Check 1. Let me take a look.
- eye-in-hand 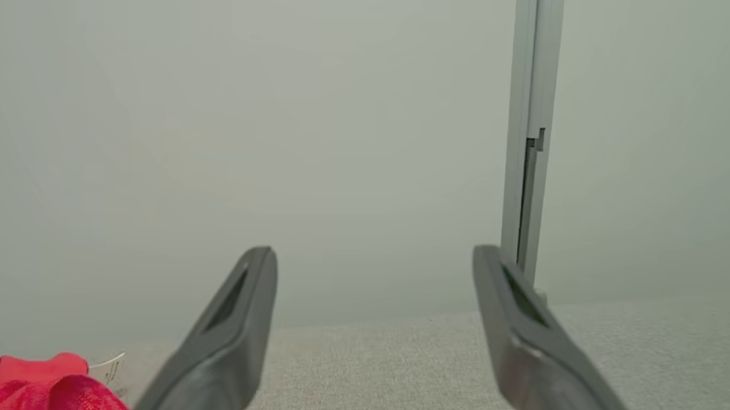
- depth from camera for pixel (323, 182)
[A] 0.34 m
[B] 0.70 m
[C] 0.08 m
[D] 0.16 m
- B
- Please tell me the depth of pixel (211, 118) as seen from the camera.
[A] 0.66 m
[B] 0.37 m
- A
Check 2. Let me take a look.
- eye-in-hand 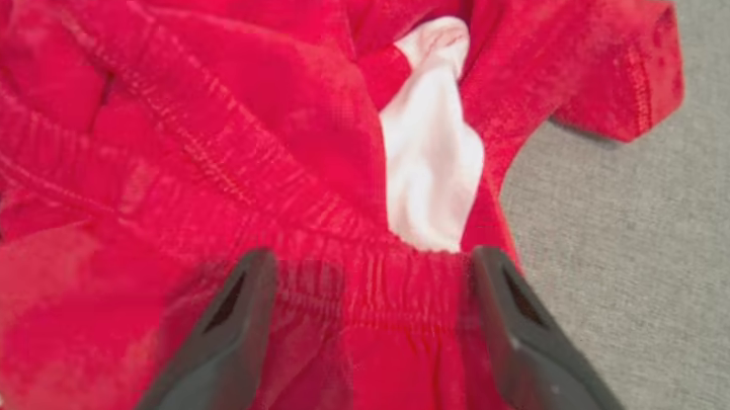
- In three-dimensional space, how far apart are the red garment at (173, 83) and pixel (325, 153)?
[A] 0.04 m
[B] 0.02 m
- A
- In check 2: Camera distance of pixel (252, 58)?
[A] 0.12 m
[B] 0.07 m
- A
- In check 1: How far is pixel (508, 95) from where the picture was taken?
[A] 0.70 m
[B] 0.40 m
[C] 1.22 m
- A
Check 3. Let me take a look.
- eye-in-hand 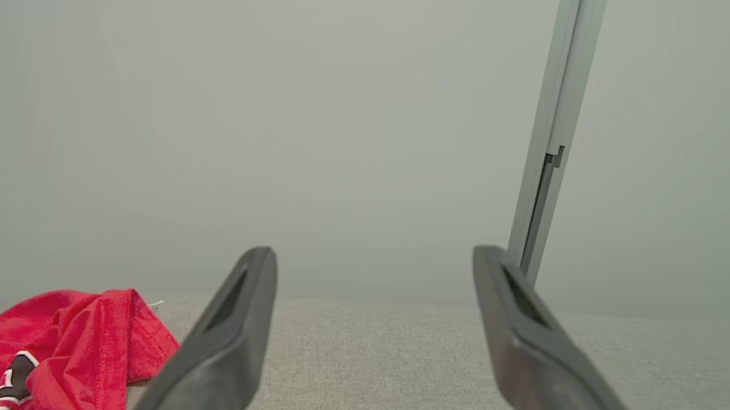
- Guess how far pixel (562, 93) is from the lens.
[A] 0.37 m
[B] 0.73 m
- B
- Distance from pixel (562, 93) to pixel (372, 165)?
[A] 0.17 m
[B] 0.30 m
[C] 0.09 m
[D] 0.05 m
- B
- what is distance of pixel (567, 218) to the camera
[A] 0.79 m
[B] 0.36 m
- A
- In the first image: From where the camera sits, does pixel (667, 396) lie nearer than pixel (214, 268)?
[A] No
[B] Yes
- B
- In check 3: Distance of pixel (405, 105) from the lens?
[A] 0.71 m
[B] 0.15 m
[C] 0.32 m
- A
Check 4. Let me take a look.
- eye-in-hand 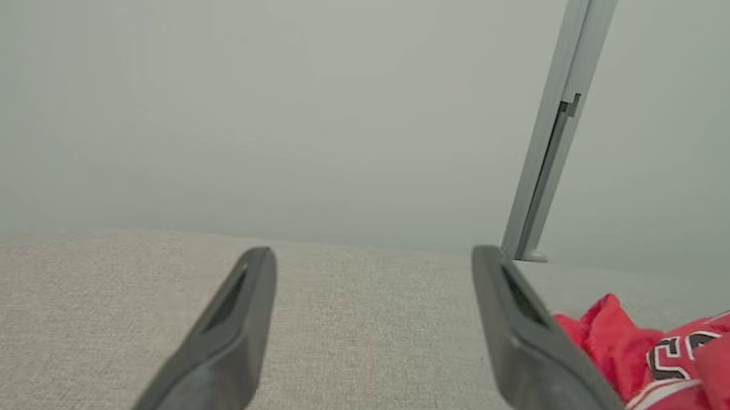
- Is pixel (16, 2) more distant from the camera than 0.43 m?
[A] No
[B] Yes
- B
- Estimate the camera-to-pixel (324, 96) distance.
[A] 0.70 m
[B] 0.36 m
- A
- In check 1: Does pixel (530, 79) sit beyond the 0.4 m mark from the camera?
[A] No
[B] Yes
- B
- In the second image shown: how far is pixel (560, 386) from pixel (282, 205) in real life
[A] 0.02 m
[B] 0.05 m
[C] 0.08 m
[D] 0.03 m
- C
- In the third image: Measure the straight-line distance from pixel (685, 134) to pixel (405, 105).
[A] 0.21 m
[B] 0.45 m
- B
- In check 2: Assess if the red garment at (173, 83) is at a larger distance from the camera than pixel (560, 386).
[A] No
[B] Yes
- B
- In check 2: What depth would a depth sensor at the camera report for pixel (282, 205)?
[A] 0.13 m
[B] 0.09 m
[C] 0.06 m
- A
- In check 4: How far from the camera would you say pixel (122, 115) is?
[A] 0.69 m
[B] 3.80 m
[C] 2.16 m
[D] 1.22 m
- A
